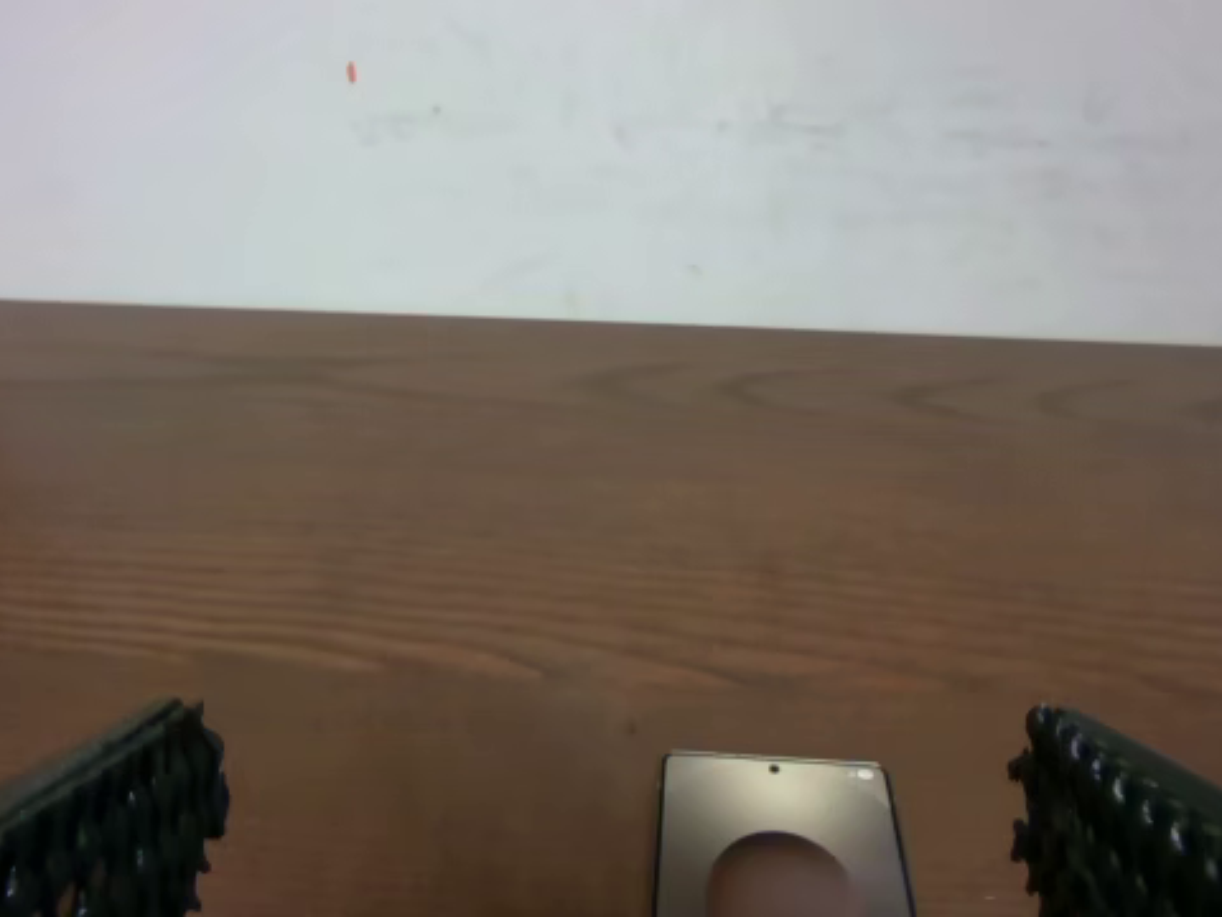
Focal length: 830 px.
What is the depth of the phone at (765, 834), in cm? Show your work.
Actual span ~ 7.7 cm
Opposite edges: (658, 834), (899, 834)
Span in the image = 899 - 658 = 241 px
Depth = focal length * actual span / span in the image = 830 * 7.7 / 241 = 26.5 cm
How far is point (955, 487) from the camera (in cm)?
44.2
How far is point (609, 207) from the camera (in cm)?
56.7
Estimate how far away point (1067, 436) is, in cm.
49.2
